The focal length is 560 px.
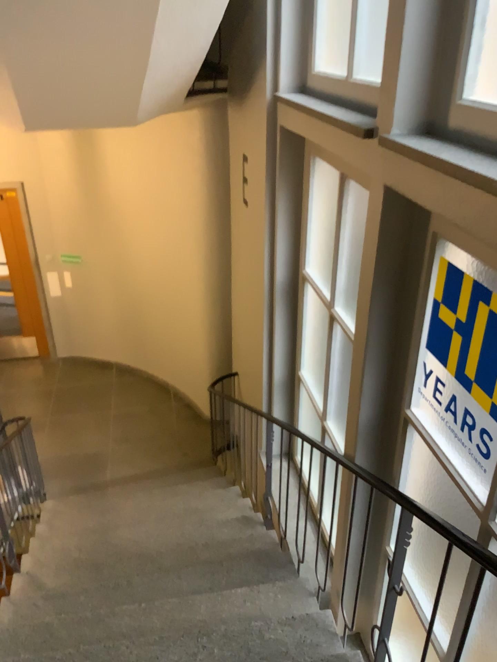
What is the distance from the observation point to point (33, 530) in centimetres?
405

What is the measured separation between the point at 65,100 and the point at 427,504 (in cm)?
311

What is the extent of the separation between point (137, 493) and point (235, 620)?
240cm

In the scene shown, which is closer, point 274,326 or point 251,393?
point 274,326

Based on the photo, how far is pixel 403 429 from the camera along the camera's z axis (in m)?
2.51

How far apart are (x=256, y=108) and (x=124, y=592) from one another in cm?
314

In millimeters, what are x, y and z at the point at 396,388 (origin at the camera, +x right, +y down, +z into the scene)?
(656, 283, 2457)

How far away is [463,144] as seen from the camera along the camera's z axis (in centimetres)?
177

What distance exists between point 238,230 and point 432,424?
2.82 metres

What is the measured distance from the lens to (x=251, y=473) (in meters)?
4.30

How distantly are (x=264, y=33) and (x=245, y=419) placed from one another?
2.76m

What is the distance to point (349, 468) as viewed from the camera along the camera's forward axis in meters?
2.24

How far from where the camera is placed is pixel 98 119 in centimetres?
388

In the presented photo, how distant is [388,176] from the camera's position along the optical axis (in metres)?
2.04

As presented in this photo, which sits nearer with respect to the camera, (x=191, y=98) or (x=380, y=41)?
(x=380, y=41)

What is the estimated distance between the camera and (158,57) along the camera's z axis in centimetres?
310

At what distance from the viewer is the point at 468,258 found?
74.2 inches

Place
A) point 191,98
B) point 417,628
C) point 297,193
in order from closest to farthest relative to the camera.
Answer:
1. point 417,628
2. point 297,193
3. point 191,98

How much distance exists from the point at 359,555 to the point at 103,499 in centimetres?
255

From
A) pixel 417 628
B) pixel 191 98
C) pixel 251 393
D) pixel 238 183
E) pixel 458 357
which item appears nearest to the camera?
pixel 458 357

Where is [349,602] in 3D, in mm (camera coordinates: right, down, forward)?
(558, 1527, 3047)

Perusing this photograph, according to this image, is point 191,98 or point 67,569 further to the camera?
point 191,98

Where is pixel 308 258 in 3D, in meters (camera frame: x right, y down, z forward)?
(0.39, -0.42, 3.58)
